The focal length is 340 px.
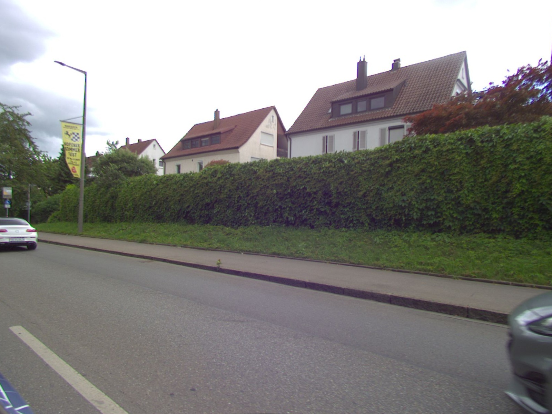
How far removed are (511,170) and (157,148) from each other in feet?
158

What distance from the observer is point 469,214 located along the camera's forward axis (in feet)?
31.9

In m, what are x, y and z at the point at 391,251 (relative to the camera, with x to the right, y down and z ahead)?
(3.24, 1.21, 9.78)

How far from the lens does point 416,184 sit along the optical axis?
10.6 meters

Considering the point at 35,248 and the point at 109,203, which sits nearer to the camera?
the point at 35,248

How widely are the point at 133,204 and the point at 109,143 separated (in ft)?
42.1

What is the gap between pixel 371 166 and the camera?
11594 mm

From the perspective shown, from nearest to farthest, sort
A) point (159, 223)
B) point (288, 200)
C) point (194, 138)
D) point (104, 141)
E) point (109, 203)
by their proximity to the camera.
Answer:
point (288, 200), point (159, 223), point (109, 203), point (104, 141), point (194, 138)

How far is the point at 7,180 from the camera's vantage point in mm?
39188

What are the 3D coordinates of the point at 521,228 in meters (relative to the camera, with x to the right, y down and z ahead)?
(6.24, 0.54, 8.94)

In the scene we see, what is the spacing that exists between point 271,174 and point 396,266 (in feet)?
23.1

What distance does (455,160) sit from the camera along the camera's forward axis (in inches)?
391

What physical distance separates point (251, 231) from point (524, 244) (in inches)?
361

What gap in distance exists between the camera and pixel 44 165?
48266 millimetres

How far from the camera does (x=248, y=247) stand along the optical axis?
12.5m

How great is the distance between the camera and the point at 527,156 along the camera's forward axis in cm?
877

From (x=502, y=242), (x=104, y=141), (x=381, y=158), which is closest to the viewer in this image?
(x=502, y=242)

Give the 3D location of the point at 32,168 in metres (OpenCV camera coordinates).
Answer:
(-29.51, -4.53, 40.90)

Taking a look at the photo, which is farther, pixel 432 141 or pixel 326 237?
pixel 326 237

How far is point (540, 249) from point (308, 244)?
608 cm

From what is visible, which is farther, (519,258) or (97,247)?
(97,247)

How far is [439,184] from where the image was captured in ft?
33.7

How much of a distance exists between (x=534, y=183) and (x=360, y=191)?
4750 millimetres
